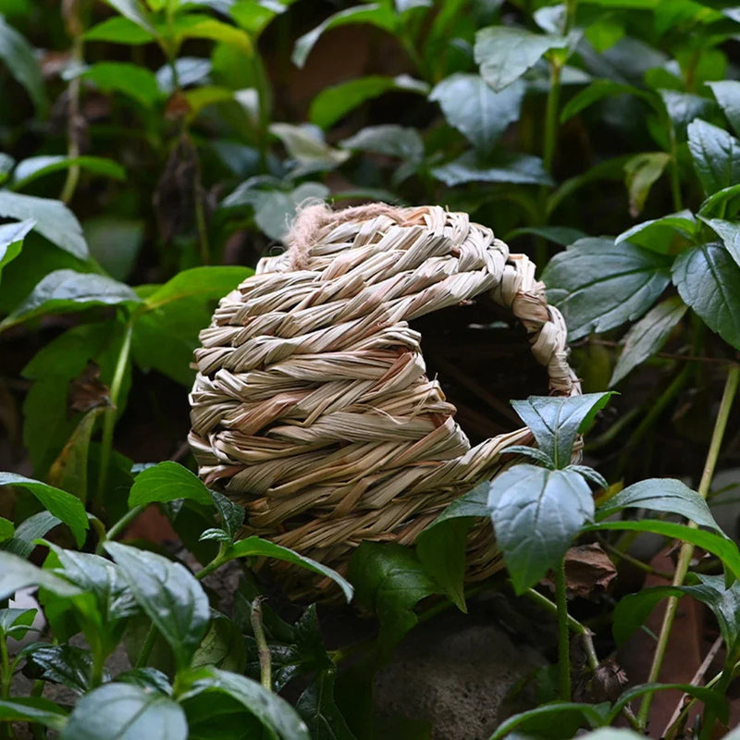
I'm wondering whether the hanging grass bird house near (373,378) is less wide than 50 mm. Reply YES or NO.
NO

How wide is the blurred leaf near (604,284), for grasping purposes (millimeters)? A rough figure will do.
29 mm

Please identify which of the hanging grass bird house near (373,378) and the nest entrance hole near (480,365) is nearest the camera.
The hanging grass bird house

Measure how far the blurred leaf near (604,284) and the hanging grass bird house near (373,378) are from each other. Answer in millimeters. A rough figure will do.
100 mm

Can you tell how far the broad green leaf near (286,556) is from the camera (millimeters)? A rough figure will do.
366 mm

